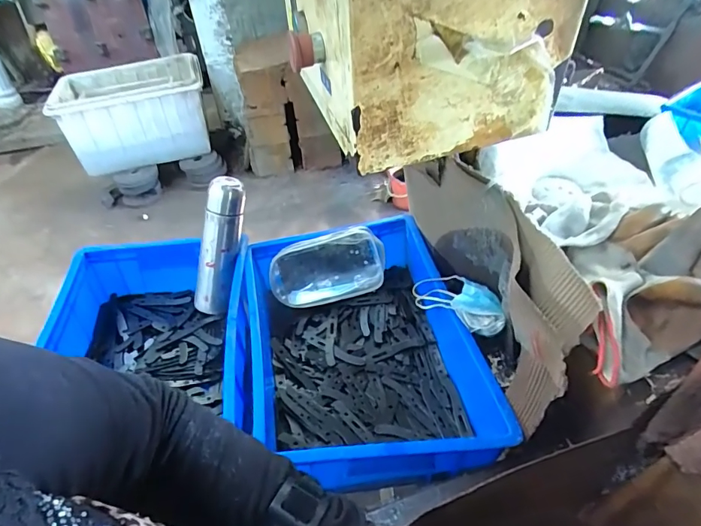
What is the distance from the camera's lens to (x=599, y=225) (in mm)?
477

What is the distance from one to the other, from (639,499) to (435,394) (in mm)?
269

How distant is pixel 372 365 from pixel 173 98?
165.7 centimetres

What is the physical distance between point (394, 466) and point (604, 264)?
30.5 centimetres

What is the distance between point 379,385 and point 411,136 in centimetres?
39.3

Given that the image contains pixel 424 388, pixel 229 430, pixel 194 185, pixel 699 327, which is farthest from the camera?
pixel 194 185

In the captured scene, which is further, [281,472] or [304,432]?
[304,432]

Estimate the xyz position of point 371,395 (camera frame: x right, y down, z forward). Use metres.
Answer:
(0.029, 0.195, 0.648)

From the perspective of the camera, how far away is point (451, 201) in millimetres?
615

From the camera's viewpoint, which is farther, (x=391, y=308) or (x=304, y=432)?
(x=391, y=308)

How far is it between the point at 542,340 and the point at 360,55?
313mm

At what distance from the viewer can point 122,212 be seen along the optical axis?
2.007 meters

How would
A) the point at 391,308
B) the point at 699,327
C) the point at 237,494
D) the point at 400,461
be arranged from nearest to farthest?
the point at 237,494 < the point at 699,327 < the point at 400,461 < the point at 391,308

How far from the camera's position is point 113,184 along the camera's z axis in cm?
194.7

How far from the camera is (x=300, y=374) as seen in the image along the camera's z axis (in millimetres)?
678

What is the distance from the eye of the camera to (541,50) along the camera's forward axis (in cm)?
38.4

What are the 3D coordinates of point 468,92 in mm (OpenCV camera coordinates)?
(102, -150, 393)

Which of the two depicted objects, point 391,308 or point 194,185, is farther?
point 194,185

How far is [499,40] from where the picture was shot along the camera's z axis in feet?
1.207

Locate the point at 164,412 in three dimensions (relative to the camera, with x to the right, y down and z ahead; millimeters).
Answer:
(-135, 108, 308)

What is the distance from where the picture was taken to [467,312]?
609 millimetres

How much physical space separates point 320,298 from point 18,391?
22.16 inches

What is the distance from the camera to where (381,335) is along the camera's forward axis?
72.7 cm
